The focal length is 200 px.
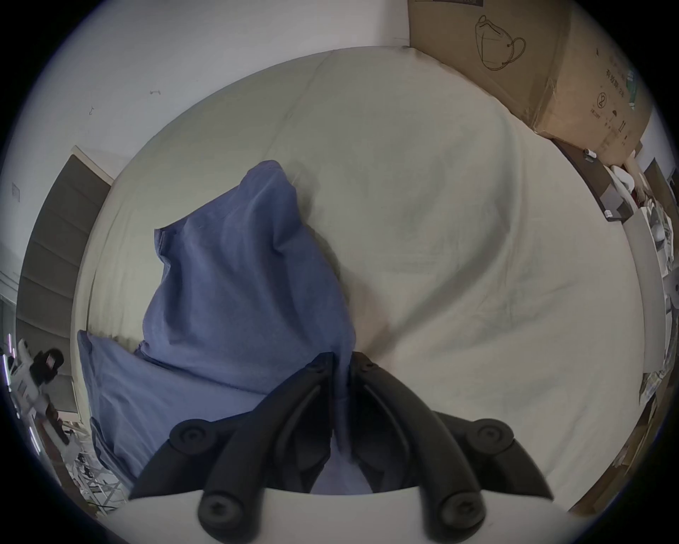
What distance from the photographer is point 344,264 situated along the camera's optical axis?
0.431 feet

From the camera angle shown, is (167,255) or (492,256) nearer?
(492,256)

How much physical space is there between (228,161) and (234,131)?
0.289 ft

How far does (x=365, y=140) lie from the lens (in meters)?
0.17

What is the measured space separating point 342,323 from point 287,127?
23.3 centimetres

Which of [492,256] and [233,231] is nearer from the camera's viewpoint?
[492,256]

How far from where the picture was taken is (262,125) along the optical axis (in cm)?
21.6

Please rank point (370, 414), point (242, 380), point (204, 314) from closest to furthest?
point (370, 414) < point (242, 380) < point (204, 314)

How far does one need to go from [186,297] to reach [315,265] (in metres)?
0.14

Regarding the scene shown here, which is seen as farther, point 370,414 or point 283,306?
point 283,306

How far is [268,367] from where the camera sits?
0.420 ft

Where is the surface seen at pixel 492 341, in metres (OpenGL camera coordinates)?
(0.097, -0.044, -0.099)

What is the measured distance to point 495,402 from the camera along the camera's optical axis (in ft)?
0.28

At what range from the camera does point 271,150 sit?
0.19 meters

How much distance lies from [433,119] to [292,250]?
8.44 inches

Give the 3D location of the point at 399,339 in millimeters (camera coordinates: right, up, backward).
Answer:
(36, -39, -111)

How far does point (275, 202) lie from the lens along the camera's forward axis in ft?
0.50

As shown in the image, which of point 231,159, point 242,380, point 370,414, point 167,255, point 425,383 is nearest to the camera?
point 370,414

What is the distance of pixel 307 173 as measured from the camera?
6.48 inches

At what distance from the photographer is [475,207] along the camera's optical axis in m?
0.13

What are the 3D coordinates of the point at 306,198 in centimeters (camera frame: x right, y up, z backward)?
(-2.7, 6.0, -15.5)

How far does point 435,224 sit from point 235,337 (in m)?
0.17
